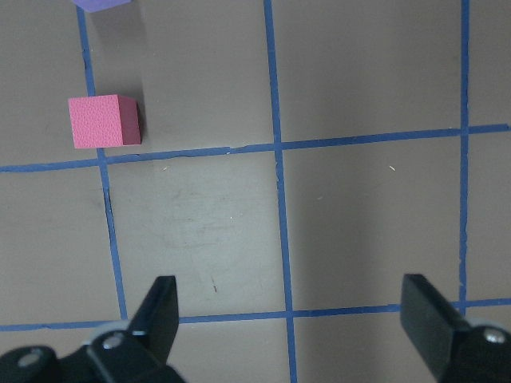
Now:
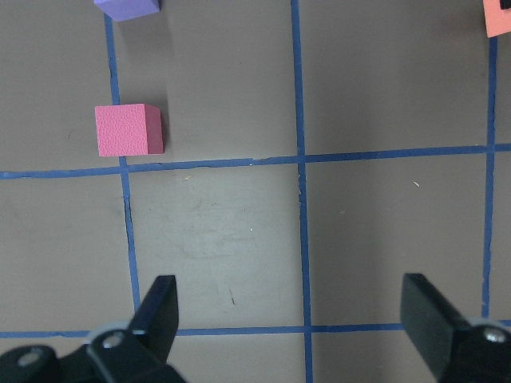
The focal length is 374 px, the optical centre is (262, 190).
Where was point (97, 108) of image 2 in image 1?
[70, 99]
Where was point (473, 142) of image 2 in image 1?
[447, 125]
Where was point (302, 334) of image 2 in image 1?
[284, 319]
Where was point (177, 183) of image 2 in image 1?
[156, 173]
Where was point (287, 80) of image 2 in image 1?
[261, 67]
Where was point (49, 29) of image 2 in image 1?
[22, 22]
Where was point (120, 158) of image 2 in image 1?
[97, 150]
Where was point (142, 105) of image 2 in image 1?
[115, 96]
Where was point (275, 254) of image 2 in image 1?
[255, 242]
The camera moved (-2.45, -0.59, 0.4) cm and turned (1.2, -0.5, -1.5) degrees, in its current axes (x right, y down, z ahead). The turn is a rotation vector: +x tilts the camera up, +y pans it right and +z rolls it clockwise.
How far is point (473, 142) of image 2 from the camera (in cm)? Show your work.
Same point in image 1: (447, 125)
Lens distortion: small
Without the rotation = (447, 125) rotated by (-1.2, 0.5, 1.5) degrees = (452, 138)
Disparity in x = 452 - 473 = -21 px
Pixels from centre = 452 - 262 = 190 px
Depth = (focal length · move right - pixels from centre · move ahead) / disparity = (374 · (-2.45) - 190 · 0.4) / (-21) = (-916.3 - 76) / (-21) = -992.3 / (-21) = 47.3 cm
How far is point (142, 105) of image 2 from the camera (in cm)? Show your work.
Same point in image 1: (115, 96)
Lens distortion: small
Without the rotation = (115, 96) rotated by (-1.2, 0.5, 1.5) degrees = (122, 101)
Disparity in x = 122 - 142 = -20 px
Pixels from centre = 122 - 262 = -140 px
Depth = (focal length · move right - pixels from centre · move ahead) / disparity = (374 · (-2.45) - (-140) · 0.4) / (-20) = (-916.3 - (-56)) / (-20) = -860.3 / (-20) = 43.0 cm
